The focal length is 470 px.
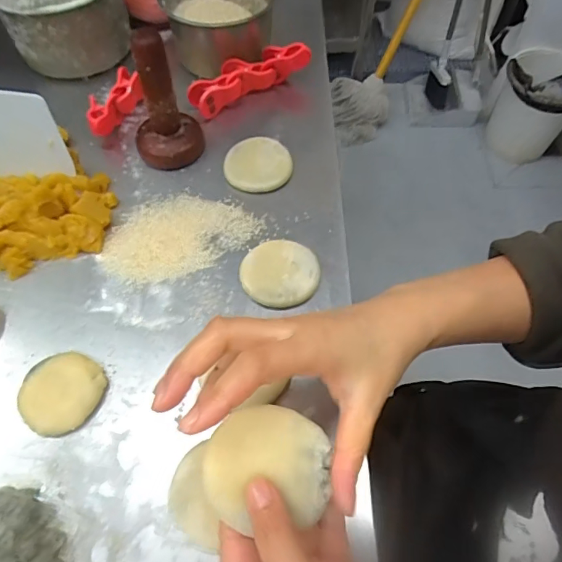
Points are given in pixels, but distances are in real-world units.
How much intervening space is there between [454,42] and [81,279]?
1736mm

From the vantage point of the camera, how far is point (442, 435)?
41.3cm

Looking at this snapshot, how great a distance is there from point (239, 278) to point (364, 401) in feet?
0.617

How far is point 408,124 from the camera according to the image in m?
1.610

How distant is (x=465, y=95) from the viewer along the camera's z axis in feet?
5.313

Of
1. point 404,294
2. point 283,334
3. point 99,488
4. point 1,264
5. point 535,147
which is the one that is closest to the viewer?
point 283,334

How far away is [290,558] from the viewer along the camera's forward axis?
0.210 meters

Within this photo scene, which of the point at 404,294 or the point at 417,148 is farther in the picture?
the point at 417,148

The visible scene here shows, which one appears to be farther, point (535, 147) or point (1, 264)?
point (535, 147)

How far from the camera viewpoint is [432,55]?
177.1 centimetres

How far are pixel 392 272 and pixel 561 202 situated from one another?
592mm

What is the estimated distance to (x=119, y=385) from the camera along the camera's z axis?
0.364m

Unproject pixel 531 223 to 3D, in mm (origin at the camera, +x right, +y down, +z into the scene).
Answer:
(846, -197, 1586)

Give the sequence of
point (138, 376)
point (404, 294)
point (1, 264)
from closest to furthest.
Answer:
1. point (404, 294)
2. point (138, 376)
3. point (1, 264)

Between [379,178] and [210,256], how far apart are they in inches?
49.88

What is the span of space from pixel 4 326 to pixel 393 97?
1.607 meters

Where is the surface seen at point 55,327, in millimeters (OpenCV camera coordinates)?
(-188, 39, 390)

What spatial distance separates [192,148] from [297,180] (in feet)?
0.375

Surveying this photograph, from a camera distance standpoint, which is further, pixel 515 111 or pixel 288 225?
pixel 515 111

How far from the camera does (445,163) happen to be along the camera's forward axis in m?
1.618

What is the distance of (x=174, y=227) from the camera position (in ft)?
1.443

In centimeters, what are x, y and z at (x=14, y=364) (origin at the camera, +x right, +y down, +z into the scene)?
(-21.2, 6.6, 37.2)

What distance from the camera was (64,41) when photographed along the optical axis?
511 mm
